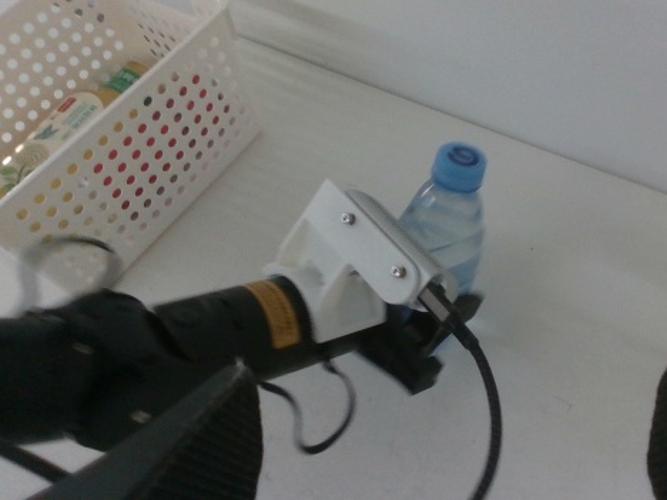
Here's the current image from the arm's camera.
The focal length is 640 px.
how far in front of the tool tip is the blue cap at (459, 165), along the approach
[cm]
25.2 cm

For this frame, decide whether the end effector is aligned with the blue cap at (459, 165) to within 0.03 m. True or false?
true

